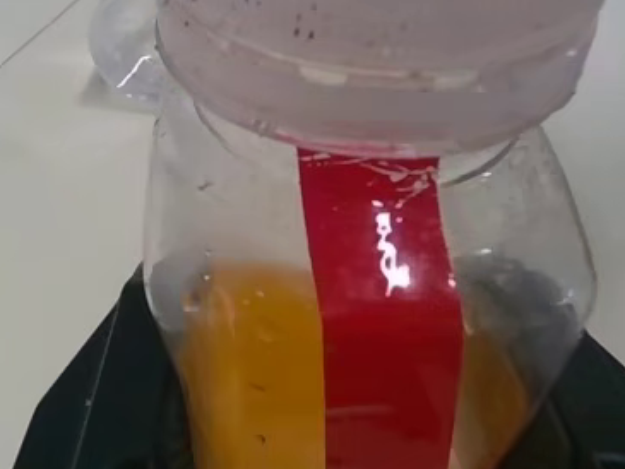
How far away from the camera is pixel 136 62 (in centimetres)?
30.2

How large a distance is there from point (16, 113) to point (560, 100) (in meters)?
0.300

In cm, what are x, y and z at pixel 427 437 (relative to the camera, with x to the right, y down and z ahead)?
(1.0, 1.8, 6.3)

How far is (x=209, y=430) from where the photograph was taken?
0.065m

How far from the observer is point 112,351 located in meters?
0.067

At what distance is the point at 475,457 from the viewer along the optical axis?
2.61 inches

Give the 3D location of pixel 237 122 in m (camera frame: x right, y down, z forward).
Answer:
(-0.007, -0.010, 0.059)

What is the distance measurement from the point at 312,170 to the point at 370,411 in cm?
2.2

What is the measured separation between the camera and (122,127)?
310 mm

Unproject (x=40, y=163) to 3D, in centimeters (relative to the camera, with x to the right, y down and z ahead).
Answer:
(-11.7, -3.0, 28.3)

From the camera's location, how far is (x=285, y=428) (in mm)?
62

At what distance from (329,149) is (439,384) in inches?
0.89

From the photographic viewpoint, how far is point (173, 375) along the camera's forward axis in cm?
6.5

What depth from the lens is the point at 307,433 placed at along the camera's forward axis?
6.2 centimetres

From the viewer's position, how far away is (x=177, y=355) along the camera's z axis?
66 millimetres
